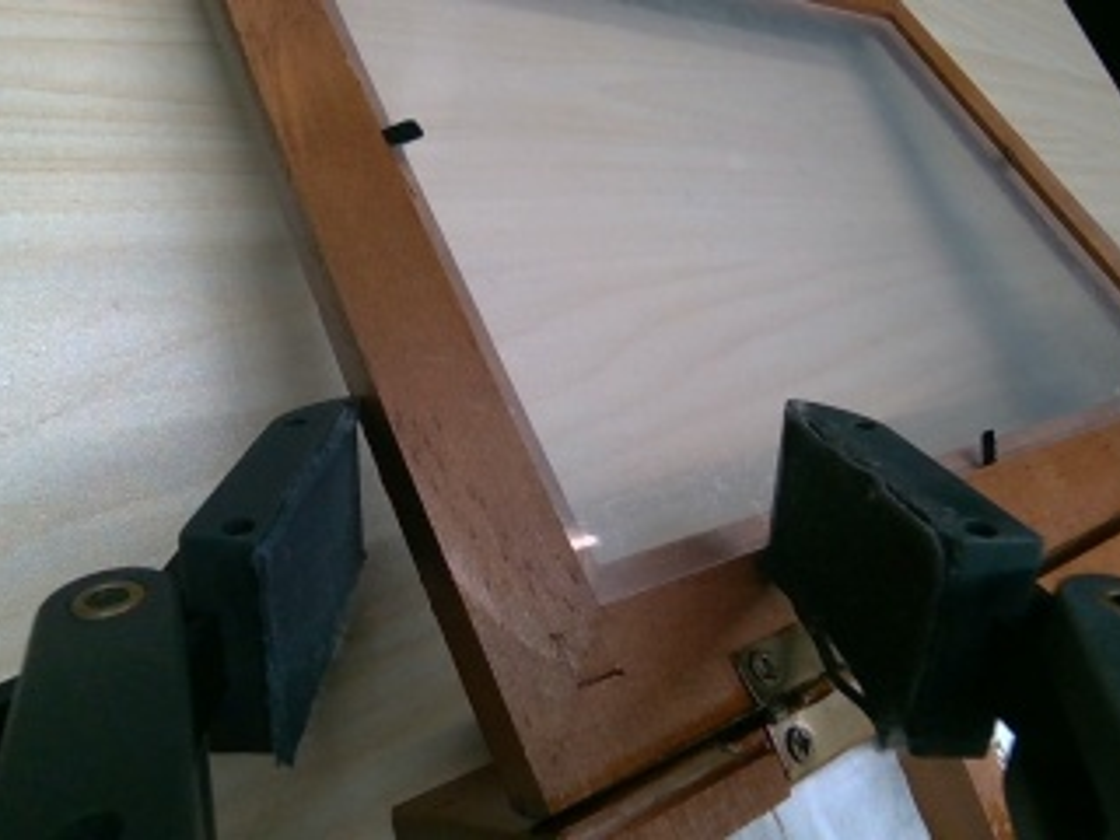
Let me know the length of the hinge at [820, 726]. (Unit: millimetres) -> It comes to about 16 millimetres.
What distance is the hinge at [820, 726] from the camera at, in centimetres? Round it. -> Roughly 9 centimetres.
